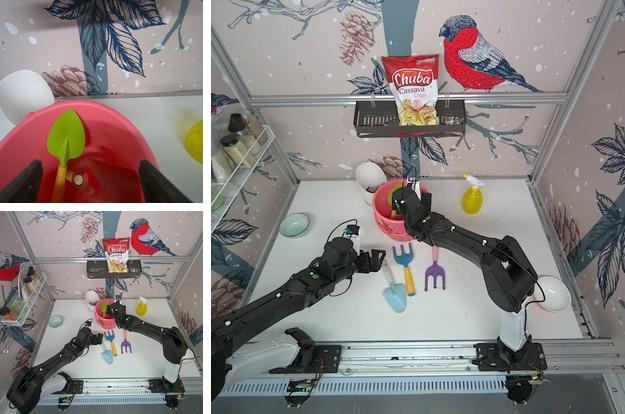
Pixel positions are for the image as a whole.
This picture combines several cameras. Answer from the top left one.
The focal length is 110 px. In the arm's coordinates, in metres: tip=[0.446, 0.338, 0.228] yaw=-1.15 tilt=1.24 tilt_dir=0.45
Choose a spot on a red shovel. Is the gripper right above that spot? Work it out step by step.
Red shovel: pixel (110, 176)
Spot straight below the gripper: (97, 188)
Offset right in the image ≈ 0.020 m
Offset up in the image ≈ 0.012 m
Image right, in the arm's axes = (cos(yaw), sin(yaw)) = (cos(-1.15), sin(-1.15)) = (0.408, -0.913)
Image up, in the arm's axes = (-sin(yaw), cos(yaw)) = (0.913, 0.408)
Move = offset right × image right + offset up × image up = 0.020 × (0.408, -0.913) + 0.012 × (0.913, 0.408) = (0.019, -0.013) m
New position = tip + move = (0.446, 0.338) + (0.019, -0.013) = (0.465, 0.325) m
Distance to move = √(0.019² + (-0.013)²) = 0.023 m
Lined up (within 0.02 m)? 0.023 ≥ 0.02, so no
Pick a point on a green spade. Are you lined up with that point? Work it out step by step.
Green spade: pixel (67, 135)
Spot straight below the gripper: (97, 188)
Offset right in the image ≈ -0.056 m
Offset up in the image ≈ 0.078 m
Image right, in the arm's axes = (cos(yaw), sin(yaw)) = (cos(-1.15), sin(-1.15)) = (0.408, -0.913)
Image up, in the arm's axes = (-sin(yaw), cos(yaw)) = (0.913, 0.408)
Move = offset right × image right + offset up × image up = -0.056 × (0.408, -0.913) + 0.078 × (0.913, 0.408) = (0.048, 0.083) m
New position = tip + move = (0.446, 0.338) + (0.048, 0.083) = (0.494, 0.421) m
Distance to move = √(0.048² + 0.083²) = 0.096 m
Lined up (within 0.02 m)? 0.096 ≥ 0.02, so no
